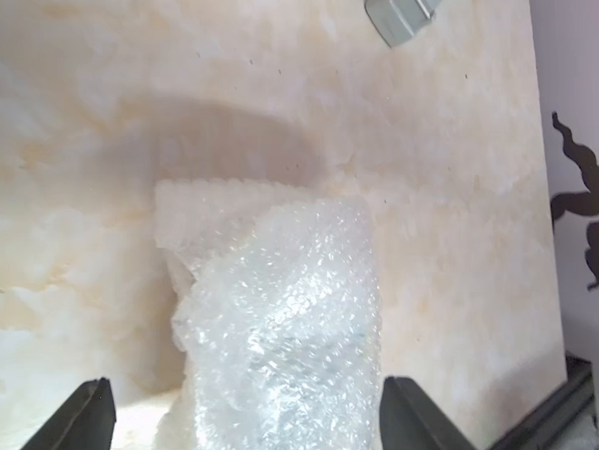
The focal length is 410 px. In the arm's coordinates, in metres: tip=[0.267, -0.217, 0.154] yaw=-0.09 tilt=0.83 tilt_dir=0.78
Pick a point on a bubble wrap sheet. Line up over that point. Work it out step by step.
Bubble wrap sheet: pixel (268, 248)
Going straight down, the gripper lands at: (80, 316)
Gap right in the image ≈ 0.063 m
Gap up in the image ≈ 0.033 m
Image right, in the arm's axes = (cos(yaw), sin(yaw)) = (cos(-0.09), sin(-0.09)) = (0.996, -0.090)
Image up, in the arm's axes = (-sin(yaw), cos(yaw)) = (0.090, 0.996)
Move = gap right · image right + gap up · image up = 0.063 · (0.996, -0.090) + 0.033 · (0.090, 0.996) = (0.066, 0.027) m
Goal = tip + move = (0.267, -0.217) + (0.066, 0.027) = (0.333, -0.190) m
Distance to move = √(0.066² + 0.027²) = 0.071 m
Lined up already (within 0.02 m)? 0.071 ≥ 0.02, so no
